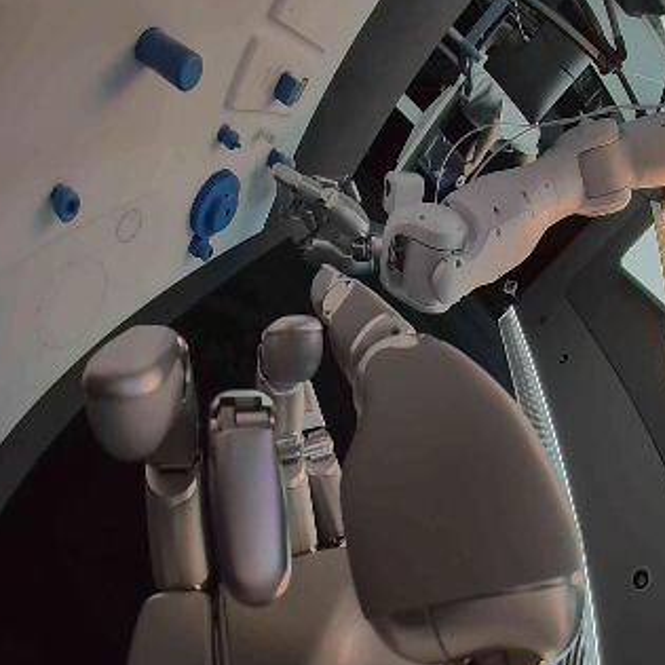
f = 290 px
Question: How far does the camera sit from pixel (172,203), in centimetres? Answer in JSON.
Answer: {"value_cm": 22.0}

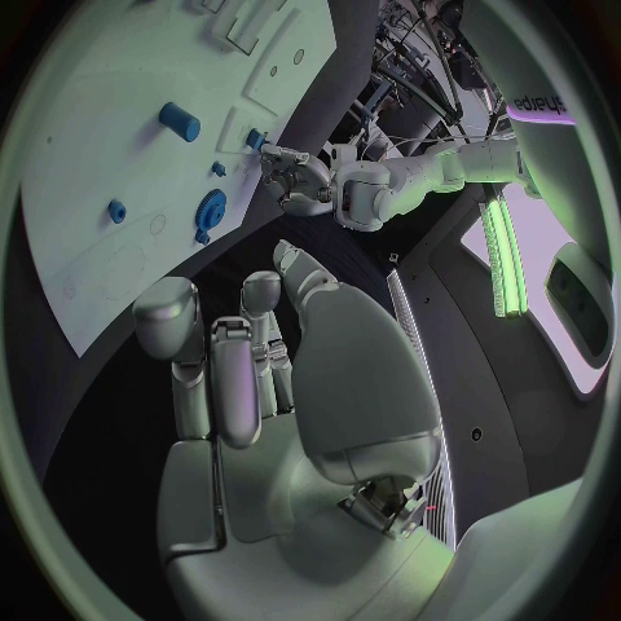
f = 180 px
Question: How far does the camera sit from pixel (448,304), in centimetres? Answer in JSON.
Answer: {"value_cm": 150.2}

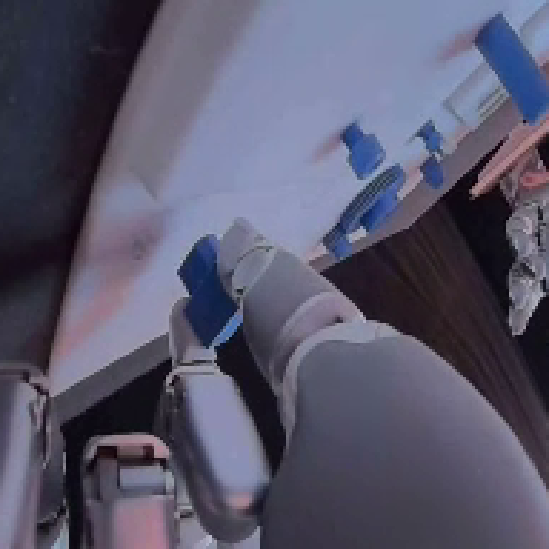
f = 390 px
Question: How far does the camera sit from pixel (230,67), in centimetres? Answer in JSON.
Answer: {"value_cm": 7.4}

